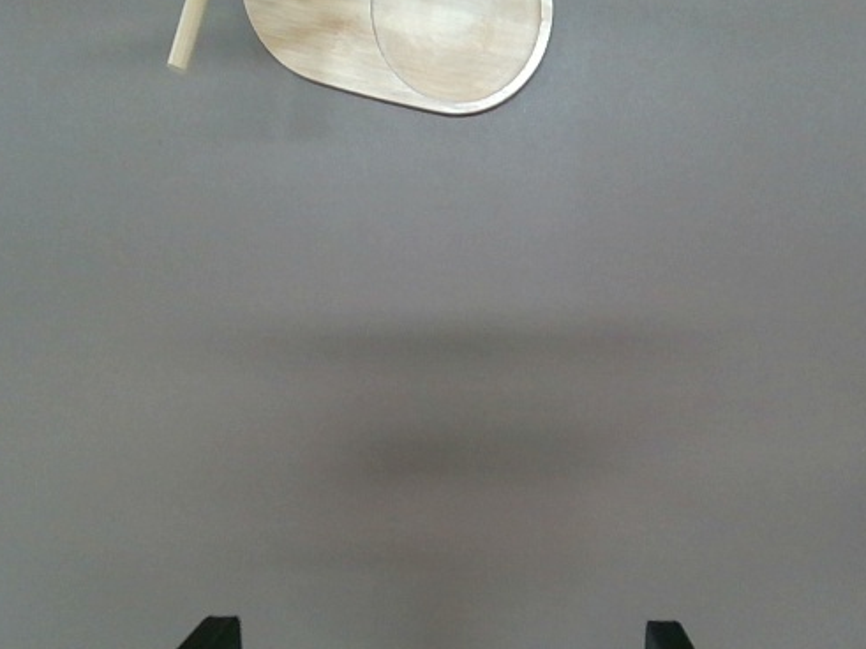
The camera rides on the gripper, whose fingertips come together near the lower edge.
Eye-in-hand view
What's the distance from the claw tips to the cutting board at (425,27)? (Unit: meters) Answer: I'd put it at 0.442 meters.
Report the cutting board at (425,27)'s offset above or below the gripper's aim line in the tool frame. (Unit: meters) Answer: Shift 0.278 meters up.
